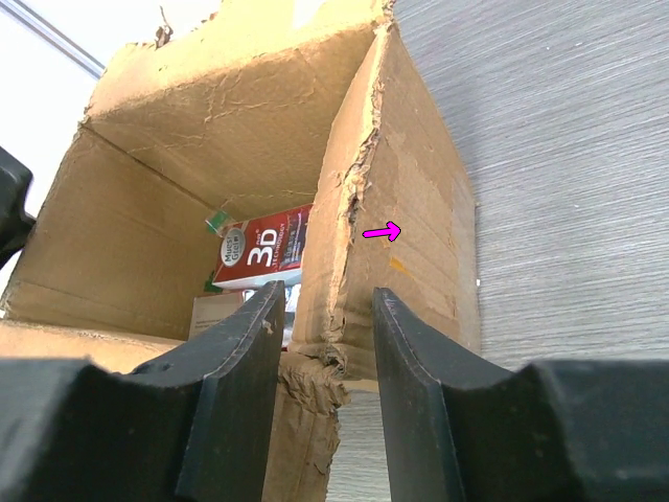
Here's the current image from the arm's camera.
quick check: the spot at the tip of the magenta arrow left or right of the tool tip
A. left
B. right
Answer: B
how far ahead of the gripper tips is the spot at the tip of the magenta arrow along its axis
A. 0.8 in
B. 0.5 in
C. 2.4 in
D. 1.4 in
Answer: D
